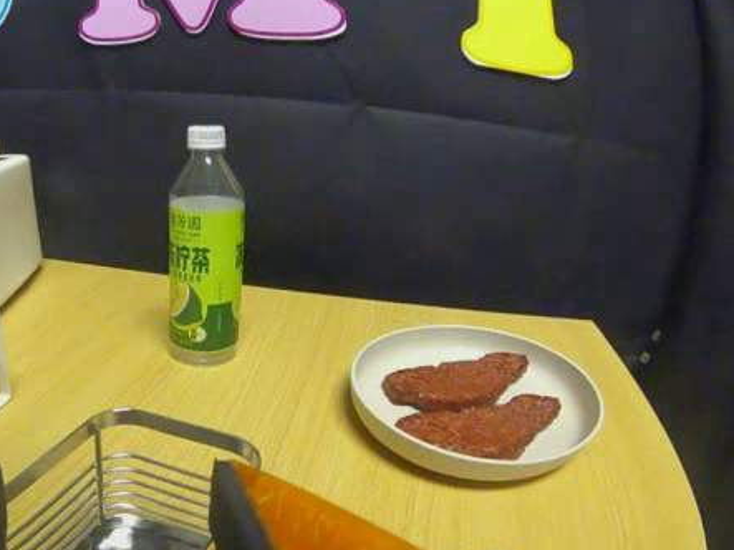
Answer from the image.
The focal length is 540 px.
| farther object (pixel x=207, y=361 | the basket located at x=128, y=539) | Pixel x=207, y=361 |
| camera-to-pixel x=350, y=312 distance | 0.57 m |
| camera range to pixel x=312, y=290 | 0.72 m |
| pixel x=373, y=408 range from camera | 0.35 m |
| pixel x=350, y=312 / the basket located at x=128, y=539 distance | 0.38 m |
| distance camera to pixel x=202, y=32 | 0.58 m |
| pixel x=62, y=365 to pixel x=295, y=441 dist | 0.21 m |
